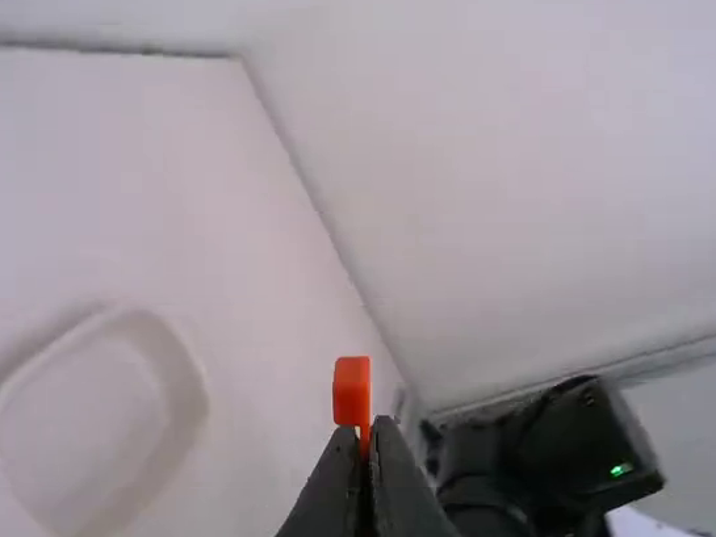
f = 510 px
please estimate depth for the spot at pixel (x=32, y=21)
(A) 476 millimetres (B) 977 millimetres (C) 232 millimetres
(A) 476 millimetres

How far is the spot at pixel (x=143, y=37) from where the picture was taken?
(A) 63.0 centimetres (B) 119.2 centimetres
(A) 63.0 centimetres

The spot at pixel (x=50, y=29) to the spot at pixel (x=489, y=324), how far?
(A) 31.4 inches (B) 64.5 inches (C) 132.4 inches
(A) 31.4 inches

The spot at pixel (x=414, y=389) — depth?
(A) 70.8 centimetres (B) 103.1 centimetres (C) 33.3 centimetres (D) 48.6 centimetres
(B) 103.1 centimetres

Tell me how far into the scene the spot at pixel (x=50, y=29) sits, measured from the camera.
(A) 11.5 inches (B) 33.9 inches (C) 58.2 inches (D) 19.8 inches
(D) 19.8 inches

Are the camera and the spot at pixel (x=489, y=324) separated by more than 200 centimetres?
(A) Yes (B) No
(B) No

